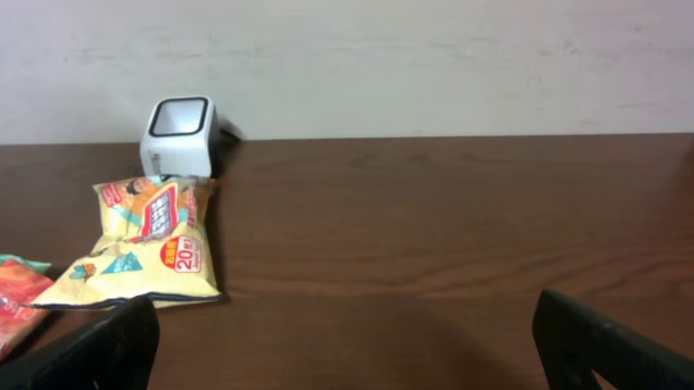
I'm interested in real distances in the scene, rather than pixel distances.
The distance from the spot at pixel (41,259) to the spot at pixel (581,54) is 29.2 inches.
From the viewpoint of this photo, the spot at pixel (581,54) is 21.8 inches away.
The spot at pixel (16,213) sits 17.5 inches from the camera.
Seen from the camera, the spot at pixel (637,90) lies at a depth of 22.9 inches.
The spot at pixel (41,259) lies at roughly 14.4 inches from the camera.
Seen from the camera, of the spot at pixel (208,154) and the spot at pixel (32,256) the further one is the spot at pixel (208,154).
